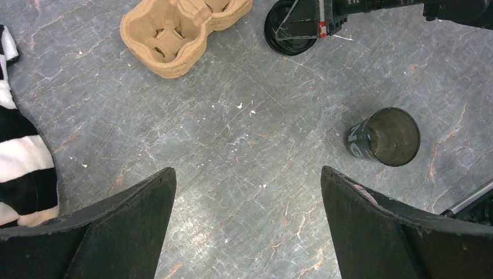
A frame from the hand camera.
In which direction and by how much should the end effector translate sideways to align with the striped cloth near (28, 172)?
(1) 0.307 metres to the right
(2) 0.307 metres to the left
(2)
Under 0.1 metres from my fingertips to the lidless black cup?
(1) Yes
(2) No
(2)
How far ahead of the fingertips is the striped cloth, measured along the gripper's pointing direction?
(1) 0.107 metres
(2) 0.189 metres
(1)
